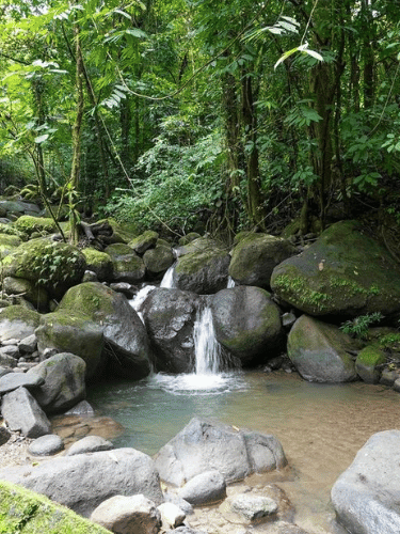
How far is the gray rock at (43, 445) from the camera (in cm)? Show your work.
Endpoints: (27, 451), (63, 441)
Actual size ~ 39.6 cm
Size in the image = sqrt((63 - 27)**2 + (451 - 441)**2) = 37 px
Focal length ~ 450 px
Distance from the camera = focal length * actual size / size in the image = 450 * 39.6 / 37 = 481.6 cm
